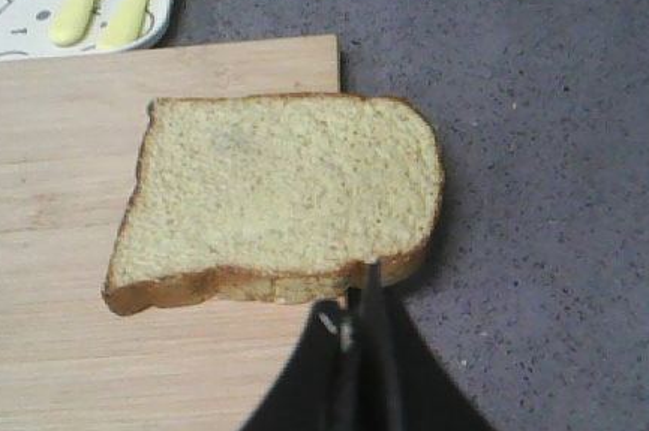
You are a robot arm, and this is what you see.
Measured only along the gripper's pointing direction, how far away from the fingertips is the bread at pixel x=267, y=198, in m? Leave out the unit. 0.200
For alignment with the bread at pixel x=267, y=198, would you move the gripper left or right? left
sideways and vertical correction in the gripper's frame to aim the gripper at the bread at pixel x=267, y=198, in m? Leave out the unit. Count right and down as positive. -0.039, 0.063
